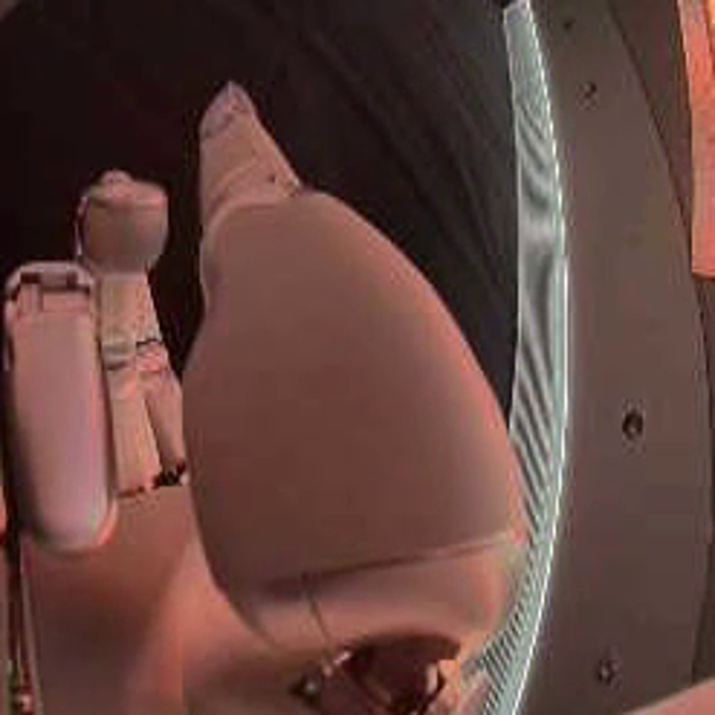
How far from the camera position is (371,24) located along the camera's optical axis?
3.370 feet

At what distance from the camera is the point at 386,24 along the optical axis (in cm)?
109.3

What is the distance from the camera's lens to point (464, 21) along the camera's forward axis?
5.483ft

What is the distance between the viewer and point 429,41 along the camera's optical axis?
132.2 centimetres

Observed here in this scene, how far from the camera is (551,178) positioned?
1.839 m

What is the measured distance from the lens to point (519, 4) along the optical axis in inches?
89.16

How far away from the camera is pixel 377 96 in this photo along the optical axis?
1000 millimetres

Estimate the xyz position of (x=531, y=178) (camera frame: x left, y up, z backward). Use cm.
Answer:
(-92.5, 66.6, -188.5)

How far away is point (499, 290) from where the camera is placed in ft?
5.061

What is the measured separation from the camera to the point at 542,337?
66.21 inches
